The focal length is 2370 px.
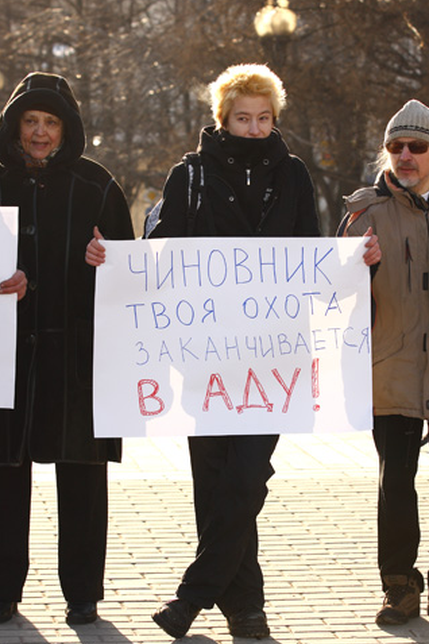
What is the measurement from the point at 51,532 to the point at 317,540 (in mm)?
1295

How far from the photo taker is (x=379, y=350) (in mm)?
8925

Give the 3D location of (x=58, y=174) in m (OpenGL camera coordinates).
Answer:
(-0.59, 0.55, -8.96)

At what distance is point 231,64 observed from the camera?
112 feet

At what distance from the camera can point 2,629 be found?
876cm

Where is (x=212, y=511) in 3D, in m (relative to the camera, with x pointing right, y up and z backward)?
(-0.01, -0.68, -8.52)

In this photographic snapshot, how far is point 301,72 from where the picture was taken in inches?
1274

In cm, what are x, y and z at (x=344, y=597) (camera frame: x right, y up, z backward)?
(52, -111, -954)

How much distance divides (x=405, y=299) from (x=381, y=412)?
44 centimetres

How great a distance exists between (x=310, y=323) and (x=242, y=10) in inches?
995

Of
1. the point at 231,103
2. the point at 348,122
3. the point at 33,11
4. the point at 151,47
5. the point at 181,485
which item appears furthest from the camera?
the point at 33,11

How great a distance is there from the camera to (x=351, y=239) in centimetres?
859

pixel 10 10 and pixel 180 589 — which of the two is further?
pixel 10 10

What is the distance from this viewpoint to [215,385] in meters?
8.52

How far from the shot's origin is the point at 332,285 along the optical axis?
8609mm

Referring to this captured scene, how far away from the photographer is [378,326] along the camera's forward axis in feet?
29.3

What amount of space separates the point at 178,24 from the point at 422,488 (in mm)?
24607

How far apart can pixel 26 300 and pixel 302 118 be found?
2774 centimetres

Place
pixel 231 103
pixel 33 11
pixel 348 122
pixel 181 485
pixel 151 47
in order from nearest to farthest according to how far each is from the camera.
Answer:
pixel 231 103
pixel 181 485
pixel 348 122
pixel 151 47
pixel 33 11

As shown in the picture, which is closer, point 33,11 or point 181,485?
point 181,485

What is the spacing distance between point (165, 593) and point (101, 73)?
122ft

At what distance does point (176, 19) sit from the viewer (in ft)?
130
